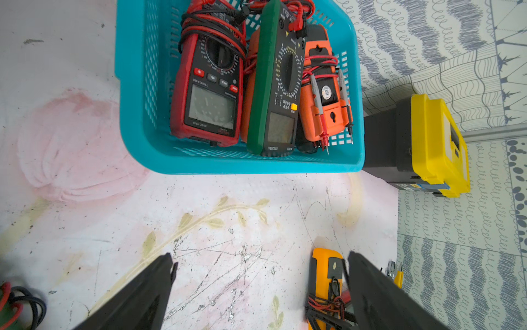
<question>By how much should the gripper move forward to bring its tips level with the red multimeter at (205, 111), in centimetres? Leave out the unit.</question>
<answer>15.4</answer>
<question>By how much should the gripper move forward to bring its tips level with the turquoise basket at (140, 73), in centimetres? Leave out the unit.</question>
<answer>8.3</answer>
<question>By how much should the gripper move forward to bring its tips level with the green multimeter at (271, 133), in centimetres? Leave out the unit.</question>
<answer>16.1</answer>
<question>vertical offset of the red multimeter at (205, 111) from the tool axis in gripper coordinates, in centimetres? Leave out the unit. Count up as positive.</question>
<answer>3.8</answer>
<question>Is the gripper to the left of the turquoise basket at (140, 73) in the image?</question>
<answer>no</answer>
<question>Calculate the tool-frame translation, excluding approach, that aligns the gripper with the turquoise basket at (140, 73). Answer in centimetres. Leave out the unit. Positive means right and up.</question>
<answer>[-8.6, 8.0]</answer>
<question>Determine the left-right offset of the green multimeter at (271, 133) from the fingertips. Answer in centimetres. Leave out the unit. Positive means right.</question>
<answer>1.5</answer>
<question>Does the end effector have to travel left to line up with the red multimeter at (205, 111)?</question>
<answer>yes</answer>
